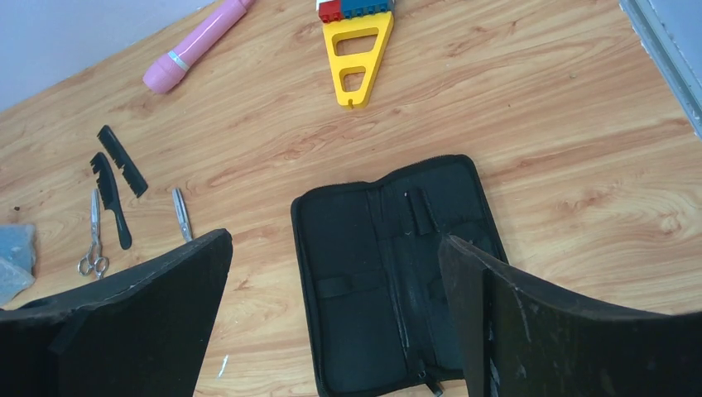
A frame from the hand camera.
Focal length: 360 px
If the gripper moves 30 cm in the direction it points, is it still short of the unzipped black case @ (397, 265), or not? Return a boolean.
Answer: False
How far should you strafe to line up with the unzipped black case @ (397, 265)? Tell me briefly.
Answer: Looks like 5.9 cm to the right.
